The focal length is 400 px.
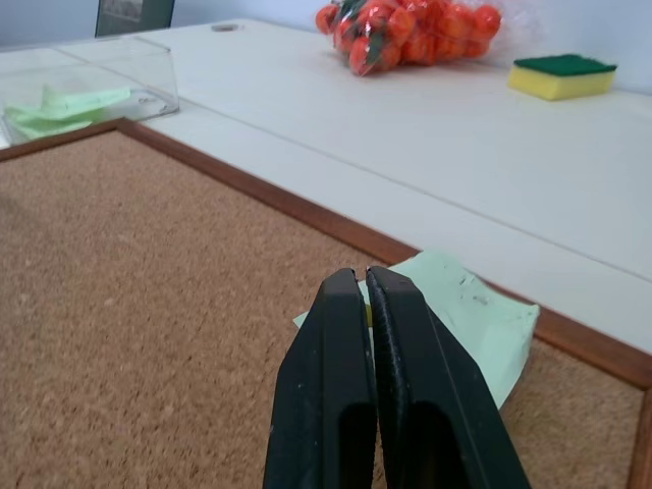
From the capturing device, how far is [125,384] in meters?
0.131

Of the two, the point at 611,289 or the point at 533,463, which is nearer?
the point at 533,463

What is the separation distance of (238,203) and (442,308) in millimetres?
130

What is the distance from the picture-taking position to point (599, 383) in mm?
136

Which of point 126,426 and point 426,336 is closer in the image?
point 426,336

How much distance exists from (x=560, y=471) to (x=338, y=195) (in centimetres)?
18.6

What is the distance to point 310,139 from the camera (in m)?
0.335

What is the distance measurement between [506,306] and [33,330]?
7.03 inches

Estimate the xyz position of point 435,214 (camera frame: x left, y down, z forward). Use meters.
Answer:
(-0.070, -0.019, 0.244)

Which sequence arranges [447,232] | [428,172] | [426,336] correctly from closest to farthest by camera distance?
[426,336], [447,232], [428,172]

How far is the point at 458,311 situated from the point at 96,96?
0.338 meters

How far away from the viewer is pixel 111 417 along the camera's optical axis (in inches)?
4.82

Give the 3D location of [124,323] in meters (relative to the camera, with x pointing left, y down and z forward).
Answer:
(0.075, 0.030, 0.153)

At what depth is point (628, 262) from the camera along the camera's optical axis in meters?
0.210

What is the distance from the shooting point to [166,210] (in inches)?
8.62

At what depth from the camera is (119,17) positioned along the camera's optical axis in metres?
0.959

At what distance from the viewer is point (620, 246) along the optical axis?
0.726 feet

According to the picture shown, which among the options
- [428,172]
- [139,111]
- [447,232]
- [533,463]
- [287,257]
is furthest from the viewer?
[139,111]

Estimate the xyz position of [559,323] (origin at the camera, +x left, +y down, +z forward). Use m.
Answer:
(-0.093, 0.030, 0.155)

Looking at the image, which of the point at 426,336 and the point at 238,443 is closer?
the point at 426,336

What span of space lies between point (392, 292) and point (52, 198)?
22.5 cm

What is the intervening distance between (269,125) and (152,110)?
0.111 m

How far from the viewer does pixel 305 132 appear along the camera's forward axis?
348mm
